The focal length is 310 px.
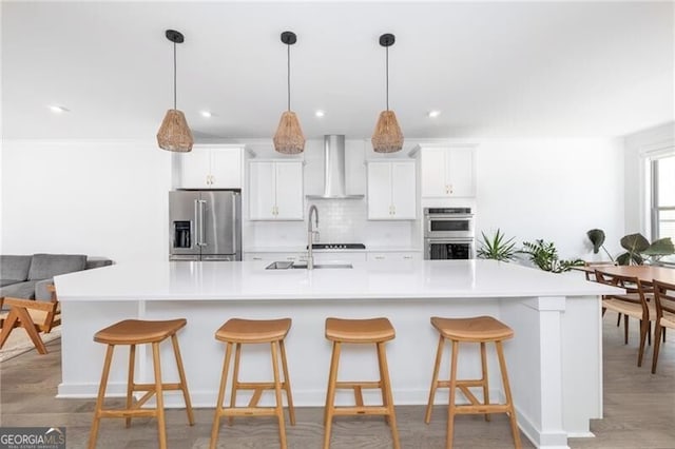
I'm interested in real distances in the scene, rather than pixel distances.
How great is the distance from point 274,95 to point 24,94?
2.54 m

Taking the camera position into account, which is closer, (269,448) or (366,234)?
(269,448)

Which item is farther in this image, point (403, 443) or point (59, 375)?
point (59, 375)

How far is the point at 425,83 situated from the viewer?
2996 mm

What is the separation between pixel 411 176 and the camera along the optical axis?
15.2 ft

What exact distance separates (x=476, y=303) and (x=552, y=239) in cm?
393

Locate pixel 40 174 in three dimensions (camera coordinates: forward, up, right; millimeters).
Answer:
(4902, 787, -4664)

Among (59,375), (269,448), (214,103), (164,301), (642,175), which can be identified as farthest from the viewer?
(642,175)

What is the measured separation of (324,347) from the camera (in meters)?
2.04

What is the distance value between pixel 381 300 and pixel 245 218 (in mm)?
2976

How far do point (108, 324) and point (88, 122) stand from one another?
326 centimetres

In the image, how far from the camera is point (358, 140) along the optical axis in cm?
498

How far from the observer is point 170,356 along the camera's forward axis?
2.04m

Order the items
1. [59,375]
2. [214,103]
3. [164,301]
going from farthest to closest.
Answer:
[214,103]
[59,375]
[164,301]

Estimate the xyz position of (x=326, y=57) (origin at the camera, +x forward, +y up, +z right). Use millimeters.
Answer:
(2482, 1330, -88)

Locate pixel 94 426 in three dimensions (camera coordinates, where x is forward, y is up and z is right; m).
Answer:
(1.65, -1.07, -1.28)

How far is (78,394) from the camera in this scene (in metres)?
2.18

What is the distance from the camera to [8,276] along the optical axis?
4.48 meters

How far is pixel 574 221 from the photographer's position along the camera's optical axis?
5.05m

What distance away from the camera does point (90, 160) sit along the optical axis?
193 inches

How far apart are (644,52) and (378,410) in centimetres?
335

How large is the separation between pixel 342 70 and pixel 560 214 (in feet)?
14.5

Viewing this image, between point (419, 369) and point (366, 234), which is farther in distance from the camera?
point (366, 234)
